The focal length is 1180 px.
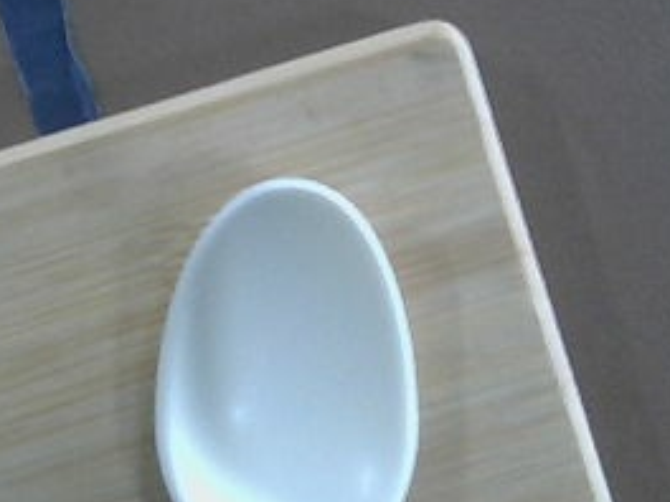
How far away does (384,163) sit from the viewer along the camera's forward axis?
0.525ft

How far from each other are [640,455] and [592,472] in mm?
20

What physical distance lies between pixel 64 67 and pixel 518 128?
0.068 m

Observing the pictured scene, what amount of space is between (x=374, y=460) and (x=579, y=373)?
0.044 m

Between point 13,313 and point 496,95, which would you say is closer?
point 13,313

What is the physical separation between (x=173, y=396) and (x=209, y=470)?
0.010m

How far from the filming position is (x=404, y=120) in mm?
160

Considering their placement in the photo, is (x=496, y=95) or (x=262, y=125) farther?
(x=496, y=95)

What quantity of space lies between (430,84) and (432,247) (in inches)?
0.86

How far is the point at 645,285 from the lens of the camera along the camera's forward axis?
0.183 m

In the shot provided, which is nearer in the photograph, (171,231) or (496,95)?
(171,231)

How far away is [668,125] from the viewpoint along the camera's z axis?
0.598ft

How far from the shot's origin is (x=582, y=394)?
183 mm

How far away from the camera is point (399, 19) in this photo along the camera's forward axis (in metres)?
0.175

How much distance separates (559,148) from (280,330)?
5.7cm

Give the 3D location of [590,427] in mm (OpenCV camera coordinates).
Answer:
(38, 26, 183)

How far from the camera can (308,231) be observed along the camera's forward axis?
14.7cm

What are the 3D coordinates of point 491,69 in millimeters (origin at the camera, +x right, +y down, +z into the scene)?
(23, -27, 178)

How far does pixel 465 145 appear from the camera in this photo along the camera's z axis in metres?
0.162

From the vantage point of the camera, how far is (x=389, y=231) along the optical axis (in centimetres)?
16.1

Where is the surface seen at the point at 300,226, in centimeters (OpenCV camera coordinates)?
(-0.4, -0.3, 14.7)
